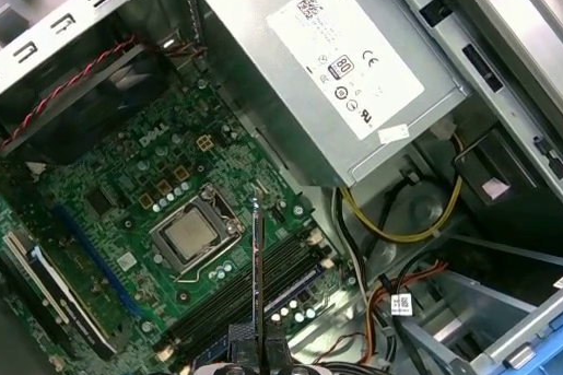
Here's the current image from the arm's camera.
> Please say whether the processor socket is too wide for gripper fingers that open to 200 millimeters. Write 1 for yes and 0 for no.
0
> right or left: to end up in the horizontal centre of the frame, which way does the green motherboard @ (140, 223) move?
Right.
> In camera terms, the target is the green motherboard @ (140, 223): what left/right, up/down and forward/back move should the processor socket @ (203, 229) make to get there? Use mm. Roughly is fine.
52 millimeters left, 4 millimeters up, 4 millimeters forward.
